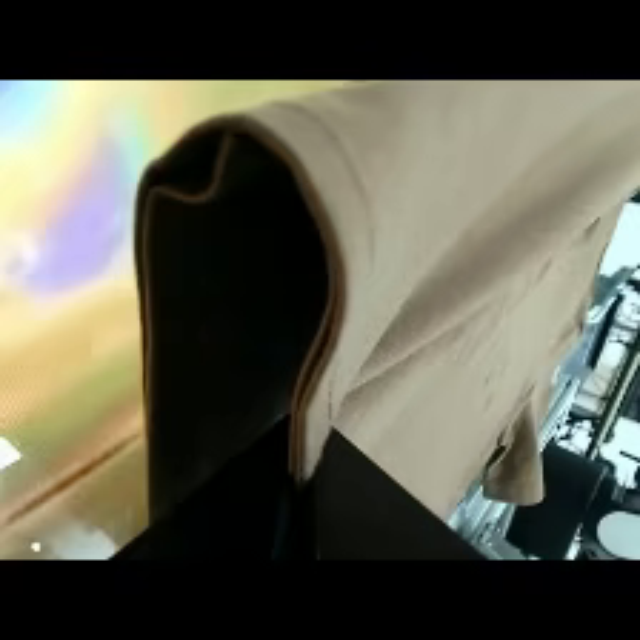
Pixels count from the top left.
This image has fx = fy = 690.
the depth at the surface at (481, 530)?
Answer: Relative to the camera, the surface at (481, 530) sits at a depth of 699 millimeters.
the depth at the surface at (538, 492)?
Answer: Relative to the camera, the surface at (538, 492) sits at a depth of 644 millimeters.
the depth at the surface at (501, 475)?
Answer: Relative to the camera, the surface at (501, 475) sits at a depth of 642 millimeters.
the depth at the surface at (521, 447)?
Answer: Relative to the camera, the surface at (521, 447) sits at a depth of 633 millimeters.
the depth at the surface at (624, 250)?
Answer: Relative to the camera, the surface at (624, 250) sits at a depth of 965 millimeters.
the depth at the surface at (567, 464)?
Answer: Relative to the camera, the surface at (567, 464) sits at a depth of 791 millimeters.
